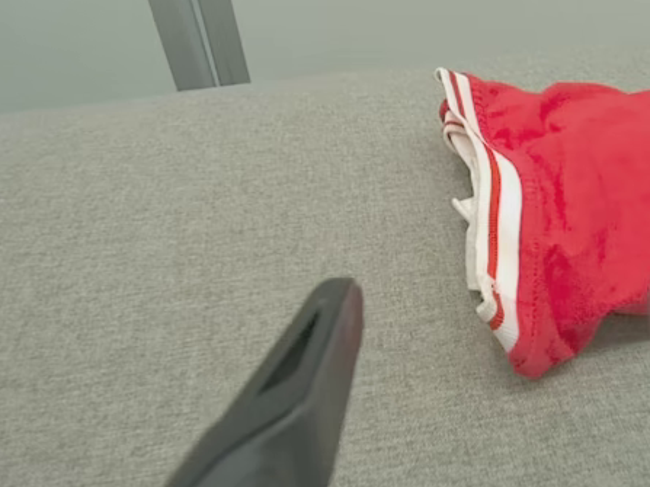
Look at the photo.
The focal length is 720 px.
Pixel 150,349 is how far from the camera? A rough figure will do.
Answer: 26 cm.
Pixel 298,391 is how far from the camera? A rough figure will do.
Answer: 9 cm.
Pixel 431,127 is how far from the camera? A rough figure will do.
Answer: 37 cm.
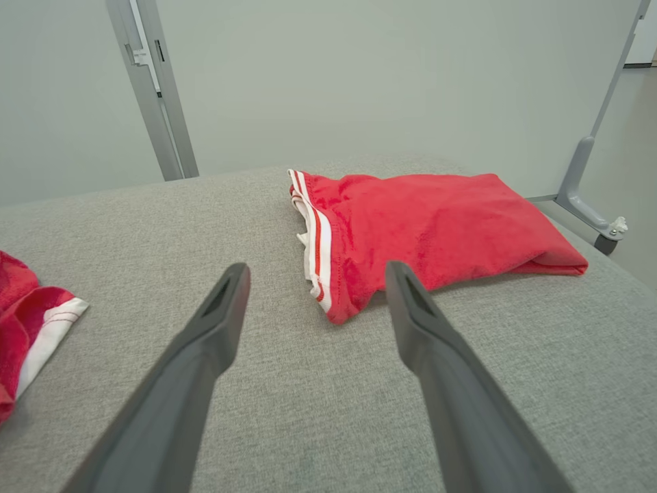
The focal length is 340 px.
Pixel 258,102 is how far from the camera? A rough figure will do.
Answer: 66 cm.
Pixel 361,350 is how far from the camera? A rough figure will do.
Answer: 20 cm.
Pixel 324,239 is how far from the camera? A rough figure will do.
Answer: 23 cm.
